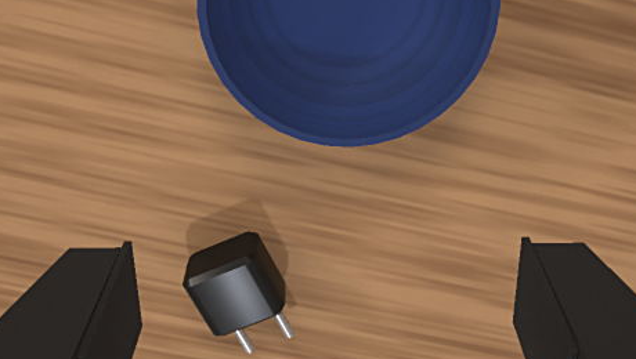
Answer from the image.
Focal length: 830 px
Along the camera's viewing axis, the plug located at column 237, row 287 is 333 millimeters out.
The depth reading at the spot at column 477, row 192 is 344 millimeters.
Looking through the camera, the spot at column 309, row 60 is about 310 millimeters away.
